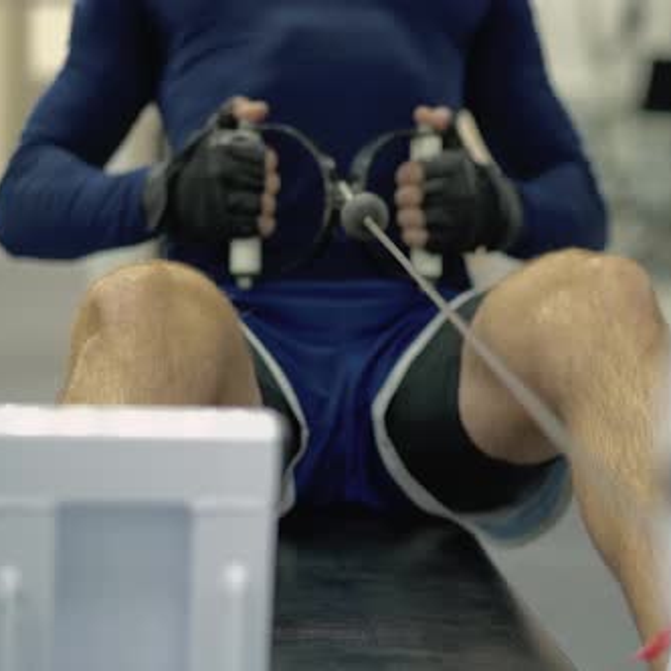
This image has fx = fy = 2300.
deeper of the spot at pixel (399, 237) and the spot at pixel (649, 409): the spot at pixel (399, 237)
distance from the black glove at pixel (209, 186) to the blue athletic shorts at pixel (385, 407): 0.8 ft
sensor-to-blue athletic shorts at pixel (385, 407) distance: 6.5 ft
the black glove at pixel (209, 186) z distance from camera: 6.3 ft
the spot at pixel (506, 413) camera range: 6.2 ft
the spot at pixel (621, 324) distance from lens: 5.6 ft
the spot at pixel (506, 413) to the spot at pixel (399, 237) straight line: 0.8 ft
